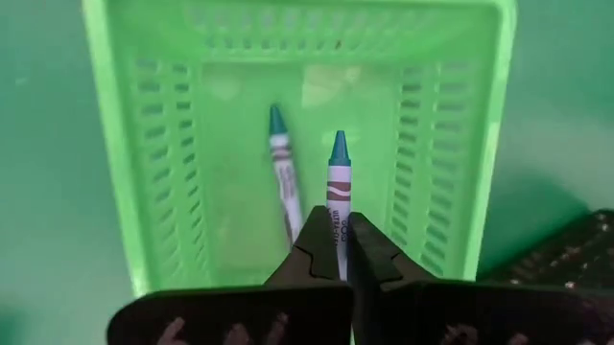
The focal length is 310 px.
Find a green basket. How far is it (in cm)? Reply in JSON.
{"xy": [460, 114], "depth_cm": 10.3}
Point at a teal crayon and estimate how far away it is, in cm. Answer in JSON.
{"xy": [338, 195], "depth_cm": 10.7}
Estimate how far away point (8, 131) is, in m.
0.13
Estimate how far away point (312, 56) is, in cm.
12.5
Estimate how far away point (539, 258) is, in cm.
15.9
